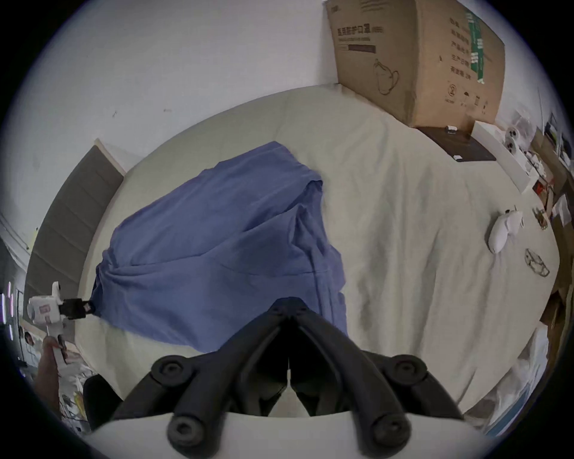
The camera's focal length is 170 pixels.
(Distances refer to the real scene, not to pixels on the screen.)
The direct distance between the spot at (175, 212) and the spot at (173, 347) works out to twenty-seven centimetres.
Of the spot at (287, 97) and the spot at (173, 347), the one farther from the camera is the spot at (287, 97).
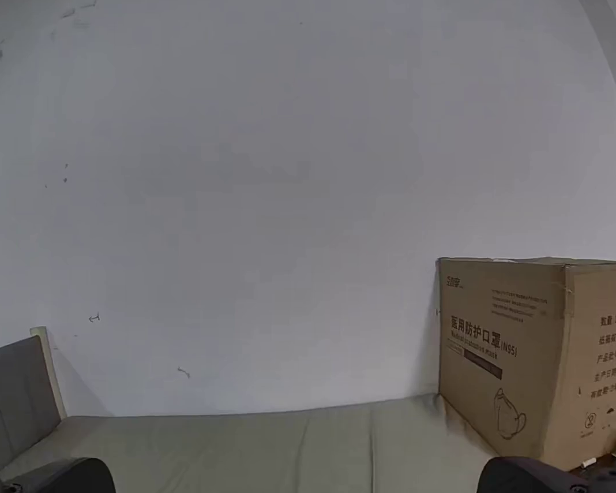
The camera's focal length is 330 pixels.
The direct distance between the spot at (229, 399) and the spot at (97, 331) works out to fifty-six centimetres.
Of the spot at (29, 215) and the spot at (547, 294), the one farther from the camera is the spot at (29, 215).
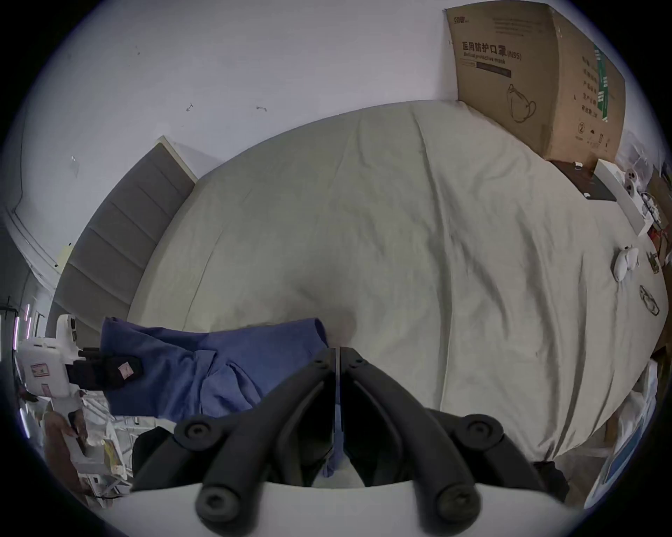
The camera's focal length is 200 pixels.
The direct distance between the spot at (197, 164) and the spot at (301, 180) works out to ninety-two centimetres.
Of the spot at (197, 164) and the spot at (337, 156), the one farther from the camera is the spot at (197, 164).
